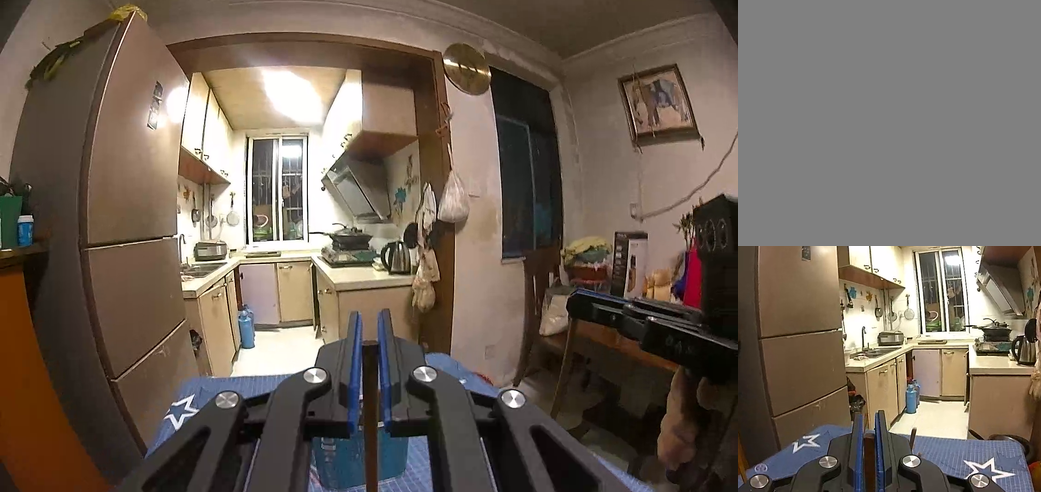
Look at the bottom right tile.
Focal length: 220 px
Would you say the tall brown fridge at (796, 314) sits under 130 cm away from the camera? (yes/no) yes
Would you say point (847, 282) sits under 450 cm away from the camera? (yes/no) yes
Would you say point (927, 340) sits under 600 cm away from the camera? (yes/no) yes
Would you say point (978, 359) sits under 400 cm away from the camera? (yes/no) yes
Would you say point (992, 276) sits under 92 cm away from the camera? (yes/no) no
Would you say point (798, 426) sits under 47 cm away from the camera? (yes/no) no
